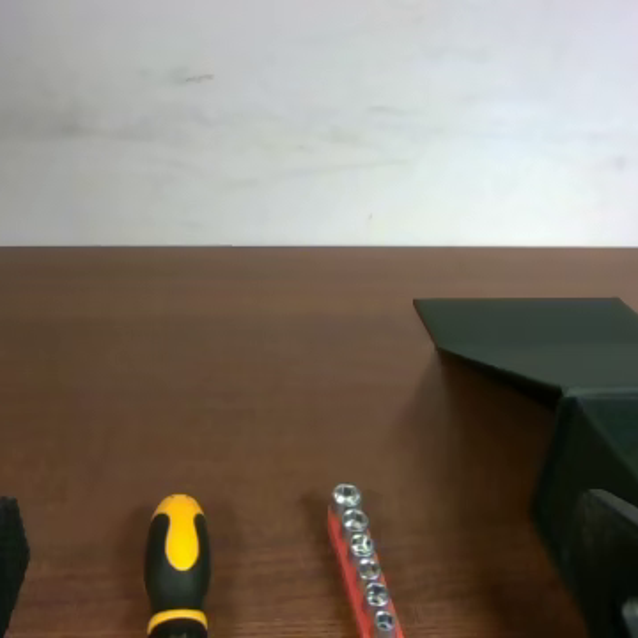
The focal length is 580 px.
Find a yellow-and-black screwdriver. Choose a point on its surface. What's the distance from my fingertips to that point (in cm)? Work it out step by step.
Where the fingertips would meet: at (297, 524), depth ≈ 9.5 cm
Yellow-and-black screwdriver: at (179, 537), depth ≈ 26.4 cm
Ahead = object depth − fingertip depth = 26.4 − 9.5 = 16.9 cm
Right of the fingertips ≈ -5.6 cm
Down from the fingertips ≈ 6.6 cm
Straight-line distance = √(ahead² + right² + down²) = √(16.9² + (-5.6)² + 6.6²) = 19.0 cm
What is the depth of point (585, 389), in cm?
29.1
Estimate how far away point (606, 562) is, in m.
0.08
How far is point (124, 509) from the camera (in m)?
0.32
